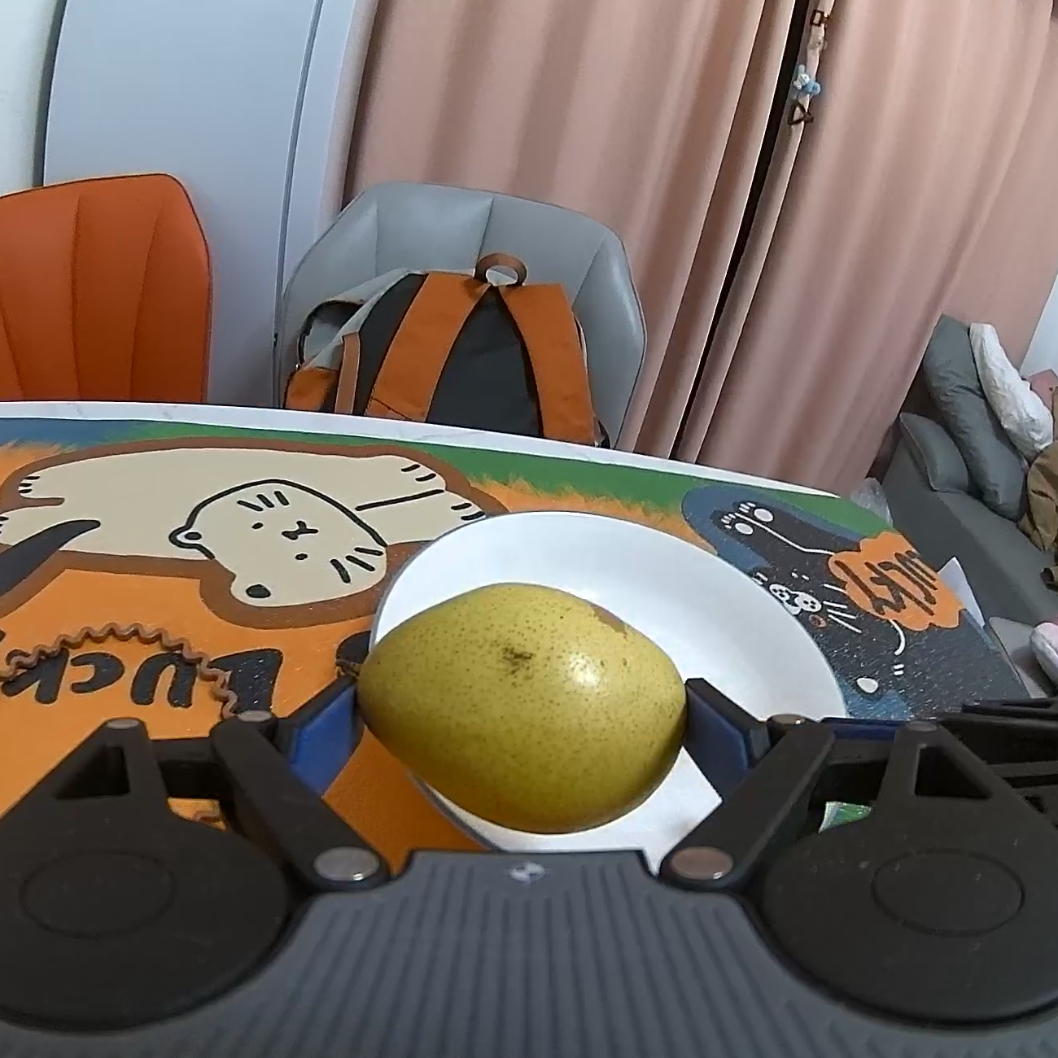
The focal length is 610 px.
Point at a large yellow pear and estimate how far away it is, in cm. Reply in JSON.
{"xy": [519, 699], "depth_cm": 11.7}
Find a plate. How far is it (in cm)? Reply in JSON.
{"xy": [723, 630], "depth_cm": 29.7}
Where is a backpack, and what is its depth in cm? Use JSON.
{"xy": [433, 347], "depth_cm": 65.6}
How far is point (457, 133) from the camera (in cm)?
116.3
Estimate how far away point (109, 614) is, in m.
0.241
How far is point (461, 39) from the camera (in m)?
1.015
